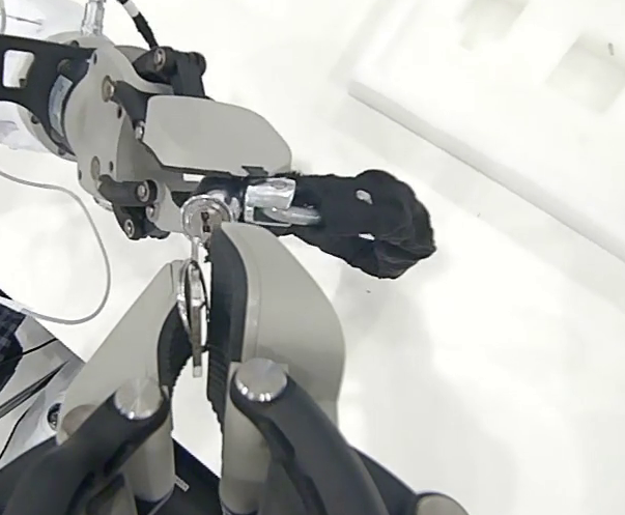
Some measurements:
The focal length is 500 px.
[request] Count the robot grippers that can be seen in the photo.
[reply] There are two grippers, one at the bottom and one at the upper left.
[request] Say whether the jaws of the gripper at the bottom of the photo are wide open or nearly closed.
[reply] They are nearly closed, with a narrow gap between them.
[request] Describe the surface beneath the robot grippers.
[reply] It is a plain, smooth white surface, like a tabletop.
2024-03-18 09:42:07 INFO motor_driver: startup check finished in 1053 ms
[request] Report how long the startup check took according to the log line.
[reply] 1053 ms
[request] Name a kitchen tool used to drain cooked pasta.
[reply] A colander
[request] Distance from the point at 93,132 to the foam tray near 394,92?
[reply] Around 11.0 inches.
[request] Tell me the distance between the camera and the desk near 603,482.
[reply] Around 17.2 inches.
